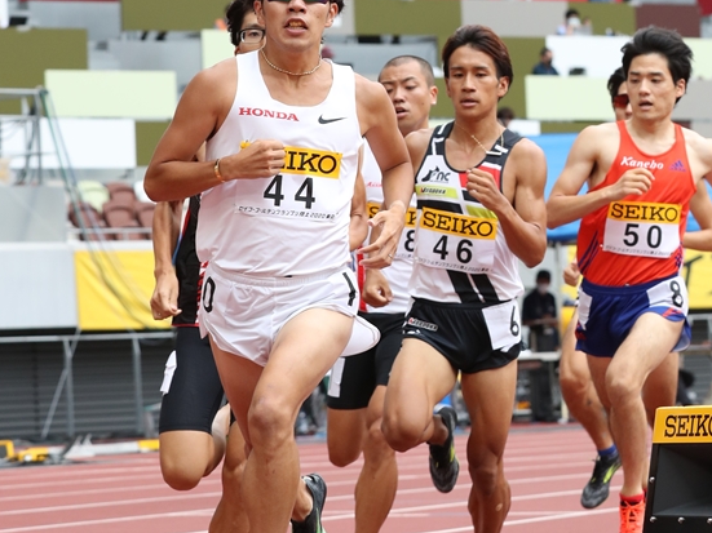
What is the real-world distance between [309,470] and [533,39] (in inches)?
1014

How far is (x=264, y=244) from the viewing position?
10.5 metres

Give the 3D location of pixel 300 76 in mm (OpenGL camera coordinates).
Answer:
(-186, 637, -10813)

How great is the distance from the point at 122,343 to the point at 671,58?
84.4ft

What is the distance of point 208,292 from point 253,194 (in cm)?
46

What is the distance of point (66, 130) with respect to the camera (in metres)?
45.4

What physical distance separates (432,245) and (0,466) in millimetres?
19334

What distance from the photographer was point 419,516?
20654mm

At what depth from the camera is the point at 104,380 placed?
40393 mm

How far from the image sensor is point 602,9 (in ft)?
189

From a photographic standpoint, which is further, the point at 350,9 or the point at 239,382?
the point at 350,9

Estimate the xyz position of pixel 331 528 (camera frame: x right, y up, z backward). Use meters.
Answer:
(-0.15, -1.56, -19.23)

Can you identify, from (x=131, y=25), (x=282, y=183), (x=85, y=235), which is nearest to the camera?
(x=282, y=183)

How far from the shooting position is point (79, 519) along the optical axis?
71.5 ft

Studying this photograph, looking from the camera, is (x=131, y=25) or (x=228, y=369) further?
(x=131, y=25)

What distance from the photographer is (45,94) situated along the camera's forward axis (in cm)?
3990

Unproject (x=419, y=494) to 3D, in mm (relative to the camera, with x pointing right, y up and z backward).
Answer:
(470, -1698, -23951)

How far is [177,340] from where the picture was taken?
12364 mm

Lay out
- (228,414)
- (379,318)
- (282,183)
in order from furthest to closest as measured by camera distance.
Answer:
(379,318) > (228,414) > (282,183)

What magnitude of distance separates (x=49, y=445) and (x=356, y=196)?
2613 centimetres

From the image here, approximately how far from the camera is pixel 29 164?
3955cm

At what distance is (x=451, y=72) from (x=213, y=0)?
38.2 meters

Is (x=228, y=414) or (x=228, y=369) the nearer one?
(x=228, y=369)
